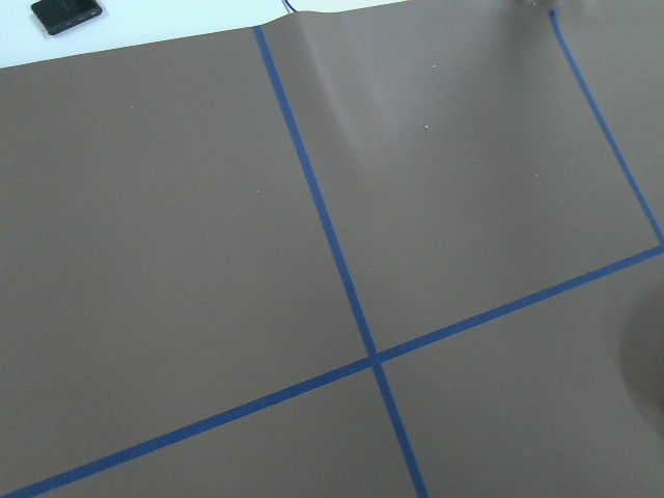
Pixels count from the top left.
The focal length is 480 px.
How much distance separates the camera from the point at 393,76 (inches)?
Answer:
22.8in, roughly.
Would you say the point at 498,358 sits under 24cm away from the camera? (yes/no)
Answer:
No
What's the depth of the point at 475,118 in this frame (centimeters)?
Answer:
It's about 58.7cm away.
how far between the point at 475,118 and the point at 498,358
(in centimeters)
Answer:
roughly 28.5cm
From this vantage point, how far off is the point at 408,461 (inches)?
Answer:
Maybe 18.4in.
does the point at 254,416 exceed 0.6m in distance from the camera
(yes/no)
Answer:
No
